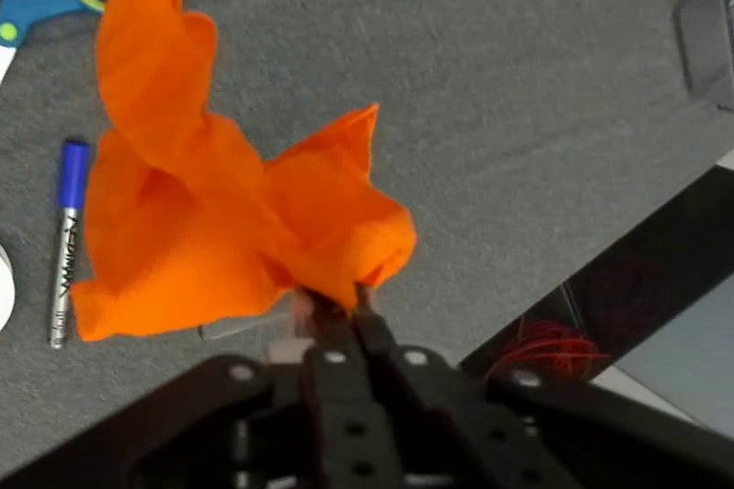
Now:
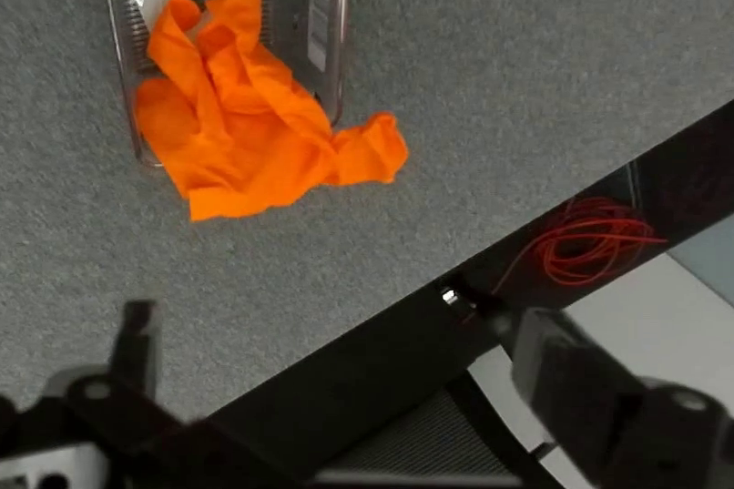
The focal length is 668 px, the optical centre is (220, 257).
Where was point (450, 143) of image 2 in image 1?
[402, 301]
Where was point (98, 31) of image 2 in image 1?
hidden
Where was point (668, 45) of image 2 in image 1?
[542, 223]
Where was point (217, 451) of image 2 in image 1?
on the gripper
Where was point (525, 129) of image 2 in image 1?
[455, 287]
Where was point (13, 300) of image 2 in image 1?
hidden
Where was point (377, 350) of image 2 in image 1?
hidden
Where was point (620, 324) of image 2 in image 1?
hidden
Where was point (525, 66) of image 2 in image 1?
[446, 246]
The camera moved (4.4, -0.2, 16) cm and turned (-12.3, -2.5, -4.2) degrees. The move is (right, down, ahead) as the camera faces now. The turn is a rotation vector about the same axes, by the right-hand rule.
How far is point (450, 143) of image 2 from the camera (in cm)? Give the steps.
Match in image 1: (402, 301)
Lens distortion: small
Corrected for the turn = (402, 301) rotated by (12.3, 2.5, 4.2) degrees = (437, 171)
Parallax in y = 171 - 143 = 28 px
Pixels from centre = 171 - 257 = -86 px
Depth = (focal length * move down - pixels from centre * move ahead) / parallax = (668 * (-0.2) - (-86) * 16) / 28 = (-133.6 - (-1376)) / 28 = 1242.4 / 28 = 44.4 cm
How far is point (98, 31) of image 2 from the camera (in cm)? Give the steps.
Match in image 1: hidden, so can't triangulate
Estimated depth ≈ 34.3 cm
